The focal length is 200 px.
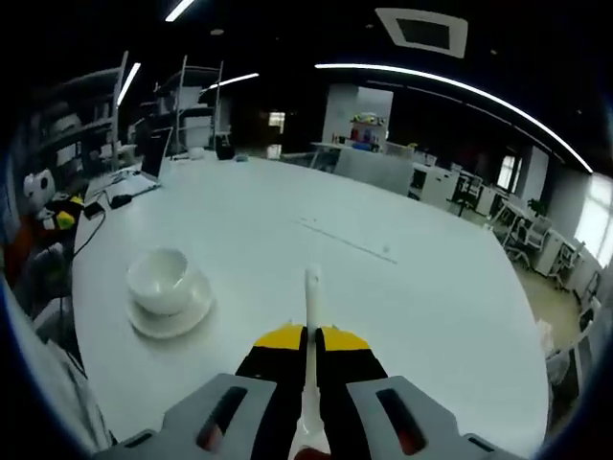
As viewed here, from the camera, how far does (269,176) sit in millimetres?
901

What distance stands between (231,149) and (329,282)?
1.257m

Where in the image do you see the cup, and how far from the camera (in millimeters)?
[160, 280], 232 millimeters

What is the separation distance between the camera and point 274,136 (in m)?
5.150

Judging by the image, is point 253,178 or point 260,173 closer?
point 253,178

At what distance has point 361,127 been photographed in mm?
3559

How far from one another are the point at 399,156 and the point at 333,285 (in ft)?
9.118

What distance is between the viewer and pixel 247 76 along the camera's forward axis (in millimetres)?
4017

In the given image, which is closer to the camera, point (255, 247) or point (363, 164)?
point (255, 247)

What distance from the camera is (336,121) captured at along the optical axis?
16.553 ft

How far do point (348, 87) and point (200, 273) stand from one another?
5.913 meters

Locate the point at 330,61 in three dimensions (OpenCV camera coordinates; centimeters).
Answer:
(39.3, -343.4, 301.7)

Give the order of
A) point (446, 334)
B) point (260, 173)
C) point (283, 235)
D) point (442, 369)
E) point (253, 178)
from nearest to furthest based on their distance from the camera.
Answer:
point (442, 369)
point (446, 334)
point (283, 235)
point (253, 178)
point (260, 173)

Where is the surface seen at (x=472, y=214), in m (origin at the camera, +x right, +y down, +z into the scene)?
(3.720, -0.400, 3.576)

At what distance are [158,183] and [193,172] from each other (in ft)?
0.892

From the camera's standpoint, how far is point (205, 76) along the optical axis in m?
1.911

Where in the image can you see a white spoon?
(310, 316)

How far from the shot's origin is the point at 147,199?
21.92 inches

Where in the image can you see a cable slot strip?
[347,242]

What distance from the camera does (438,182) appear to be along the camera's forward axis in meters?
2.496
